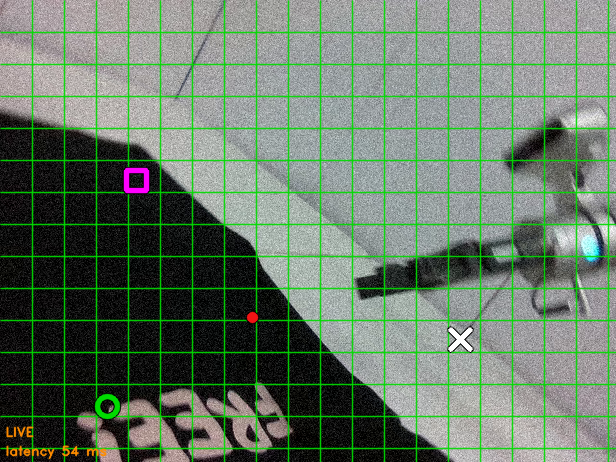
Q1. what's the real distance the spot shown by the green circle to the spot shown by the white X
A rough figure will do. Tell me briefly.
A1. Estimated: 24 inches.

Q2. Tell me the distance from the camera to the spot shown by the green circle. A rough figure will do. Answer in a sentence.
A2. The spot shown by the green circle sits about 13 inches away.

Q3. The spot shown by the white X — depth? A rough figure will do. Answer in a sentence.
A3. I'd estimate 34 inches.

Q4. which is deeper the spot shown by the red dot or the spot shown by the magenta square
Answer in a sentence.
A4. The spot shown by the magenta square is the farther one.

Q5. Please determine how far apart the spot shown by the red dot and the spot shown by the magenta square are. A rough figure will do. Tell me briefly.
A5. Somewhere around 9 inches.

